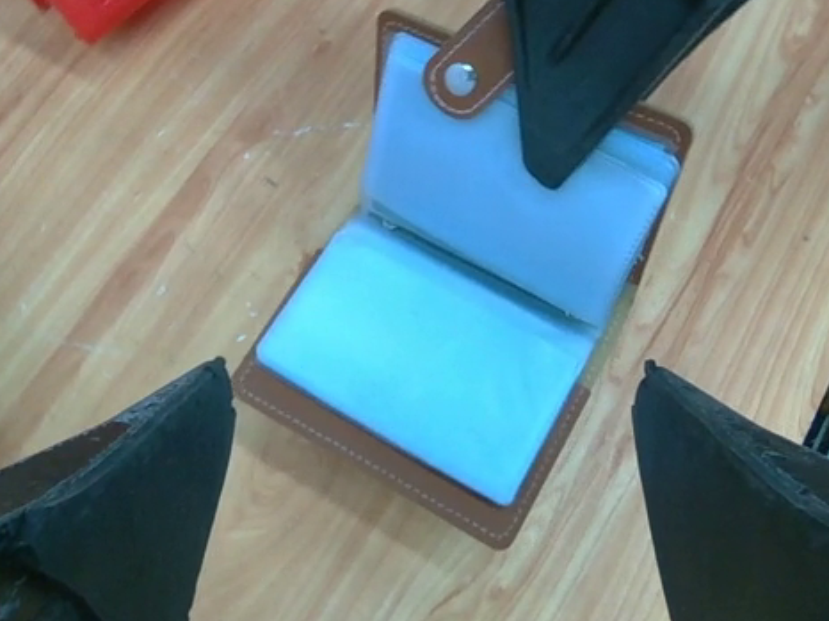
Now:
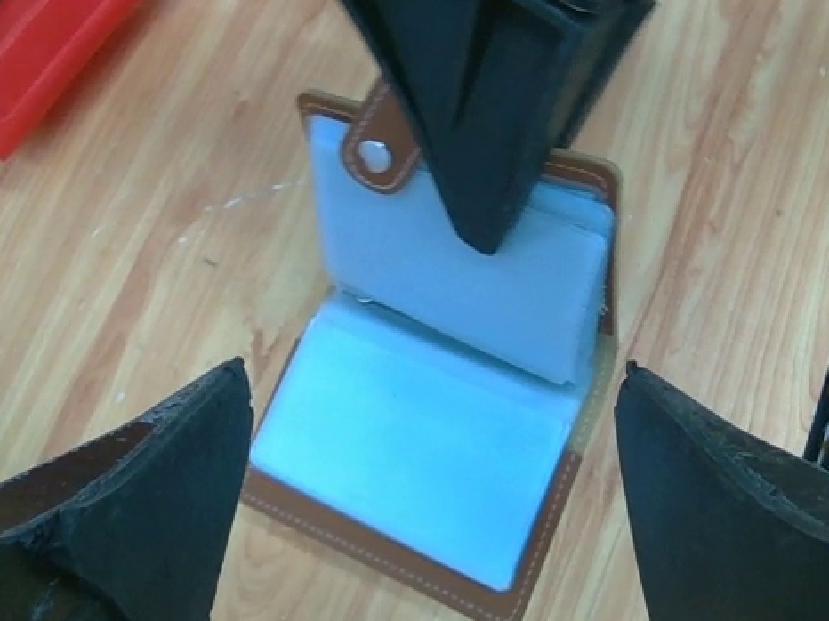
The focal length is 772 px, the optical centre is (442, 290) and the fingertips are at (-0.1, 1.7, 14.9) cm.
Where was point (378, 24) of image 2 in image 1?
out of view
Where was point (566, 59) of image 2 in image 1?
[713, 7]
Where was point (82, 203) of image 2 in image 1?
[152, 103]
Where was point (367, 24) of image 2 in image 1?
out of view
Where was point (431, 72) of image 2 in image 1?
[551, 5]
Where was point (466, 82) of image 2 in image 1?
[588, 20]
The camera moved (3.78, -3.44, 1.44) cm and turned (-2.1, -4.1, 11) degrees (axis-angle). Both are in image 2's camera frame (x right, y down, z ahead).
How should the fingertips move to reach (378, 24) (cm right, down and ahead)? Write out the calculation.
In image 1: out of view, so can't triangulate
Depth: about 17.7 cm
Right of the camera = (x - centre x) * depth / focal length = (378 - 442) * 17.7 / 772 = -1.5 cm
Down from the camera = (y - centre y) * depth / focal length = (24 - 290) * 17.7 / 772 = -6.1 cm
From the fingertips = (right, down, depth) - fingertips = (-1.5, -6.1, 17.7) - (-0.1, 1.7, 14.9) = (-1.4, -7.8, 2.8) cm
Would the fingertips close on that exact spot? no
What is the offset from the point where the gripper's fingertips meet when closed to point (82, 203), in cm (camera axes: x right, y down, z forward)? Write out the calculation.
In image 1: (152, 103)
Lens distortion: small
With the camera's turn undone = (152, 103) rotated by (2.1, 4.1, -11) degrees = (179, 131)
Disparity in x = 179 - 82 = 97 px
Pixels from centre = 179 - 442 = -263 px
Depth = (focal length * move right - pixels from centre * move ahead) / disparity = (772 * 3.78 - (-263) * 1.44) / 97 = (2918.16 - (-378.72)) / 97 = 3296.88 / 97 = 34.0 cm
Right of the camera: about -16.0 cm
Down from the camera: about -3.9 cm
From the fingertips = (right, down, depth) - fingertips = (-16.0, -3.9, 34.0) - (-0.1, 1.7, 14.9) = (-15.9, -5.6, 19.1) cm
Would the fingertips close on that exact spot? no
